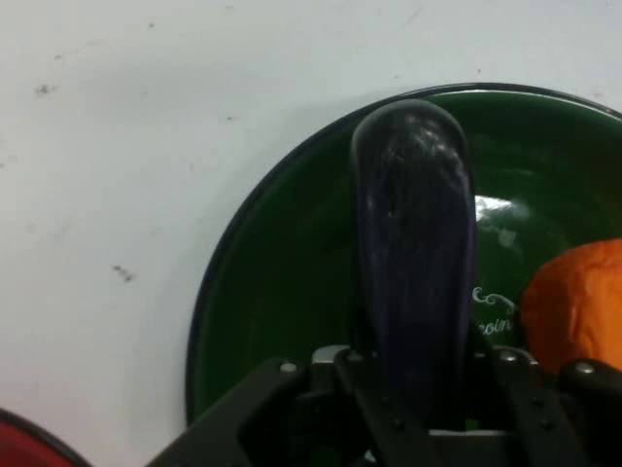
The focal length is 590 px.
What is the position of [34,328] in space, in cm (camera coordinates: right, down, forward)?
(-12.3, 4.2, 26.3)

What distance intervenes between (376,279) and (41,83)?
0.22m

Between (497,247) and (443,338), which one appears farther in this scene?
(497,247)

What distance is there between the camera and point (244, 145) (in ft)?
0.90

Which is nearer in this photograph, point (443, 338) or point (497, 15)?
point (443, 338)

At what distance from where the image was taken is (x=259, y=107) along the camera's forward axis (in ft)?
0.92

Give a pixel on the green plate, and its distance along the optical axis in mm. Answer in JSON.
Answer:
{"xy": [281, 283], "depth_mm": 244}

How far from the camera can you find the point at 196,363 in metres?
0.22

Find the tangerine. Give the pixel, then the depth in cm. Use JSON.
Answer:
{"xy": [577, 306], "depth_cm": 19.9}

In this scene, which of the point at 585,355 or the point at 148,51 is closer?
the point at 585,355

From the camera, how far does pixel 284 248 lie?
24.4 cm

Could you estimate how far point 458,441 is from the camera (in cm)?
10.9

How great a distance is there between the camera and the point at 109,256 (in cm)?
26.8

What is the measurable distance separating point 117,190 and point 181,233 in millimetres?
38

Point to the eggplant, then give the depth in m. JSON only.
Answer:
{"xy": [417, 264], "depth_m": 0.154}

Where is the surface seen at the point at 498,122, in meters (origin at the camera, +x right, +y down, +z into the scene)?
(0.076, -0.045, 0.242)

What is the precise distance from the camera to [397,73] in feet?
0.91

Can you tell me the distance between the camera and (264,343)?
23.8 centimetres

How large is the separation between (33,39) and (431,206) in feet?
0.79

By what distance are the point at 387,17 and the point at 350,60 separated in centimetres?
2.9
